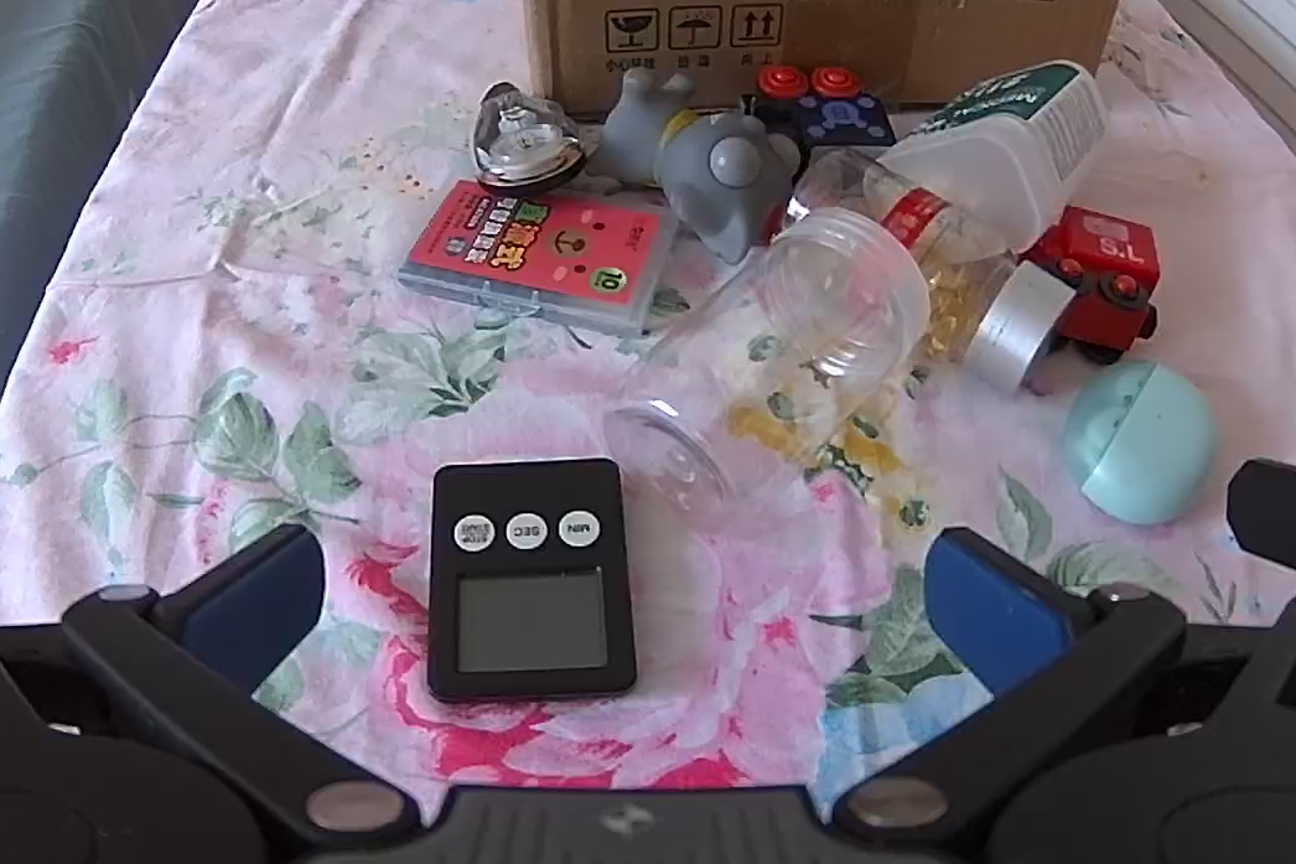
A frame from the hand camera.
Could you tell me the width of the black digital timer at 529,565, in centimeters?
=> 5.1 centimeters
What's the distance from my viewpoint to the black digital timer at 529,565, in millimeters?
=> 233 millimeters
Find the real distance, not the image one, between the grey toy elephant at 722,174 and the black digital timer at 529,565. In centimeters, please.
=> 13.7 centimeters
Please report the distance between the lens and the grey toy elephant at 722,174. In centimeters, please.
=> 29.3 centimeters
